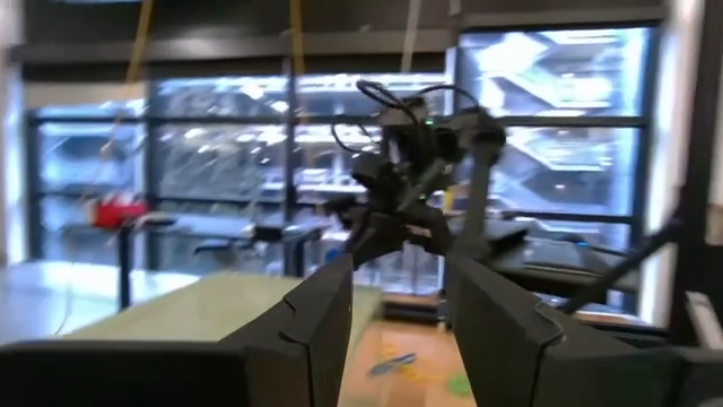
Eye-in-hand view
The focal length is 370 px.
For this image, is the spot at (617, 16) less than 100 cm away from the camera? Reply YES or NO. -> NO
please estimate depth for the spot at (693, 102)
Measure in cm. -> approximately 60.3 cm
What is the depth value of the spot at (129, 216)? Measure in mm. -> approximately 2327 mm
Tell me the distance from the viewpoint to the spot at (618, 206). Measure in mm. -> approximately 3153 mm
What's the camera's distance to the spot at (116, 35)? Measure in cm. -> approximately 358.4 cm
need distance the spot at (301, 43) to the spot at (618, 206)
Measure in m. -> approximately 3.166 m
